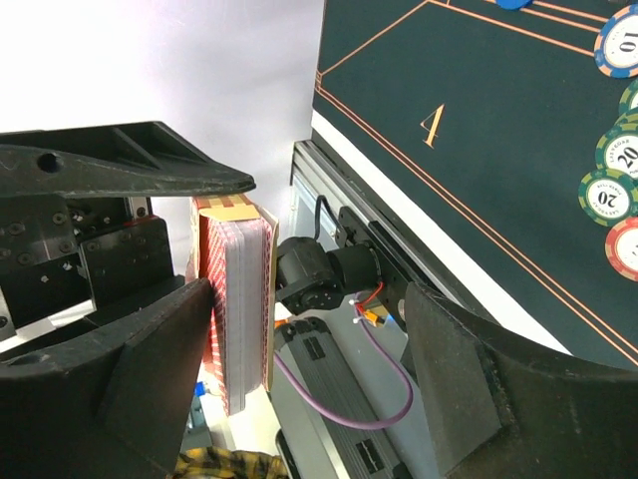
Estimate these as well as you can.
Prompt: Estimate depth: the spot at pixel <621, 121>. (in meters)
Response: 0.235 meters

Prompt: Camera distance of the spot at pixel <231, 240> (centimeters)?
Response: 12.4 centimeters

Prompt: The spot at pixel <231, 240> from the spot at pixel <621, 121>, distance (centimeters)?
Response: 24.9 centimeters

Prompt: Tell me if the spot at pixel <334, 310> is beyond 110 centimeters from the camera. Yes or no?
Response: No

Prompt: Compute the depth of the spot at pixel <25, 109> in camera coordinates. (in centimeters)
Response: 50.4 centimeters

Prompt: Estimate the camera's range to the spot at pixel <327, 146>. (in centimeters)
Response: 61.2 centimeters

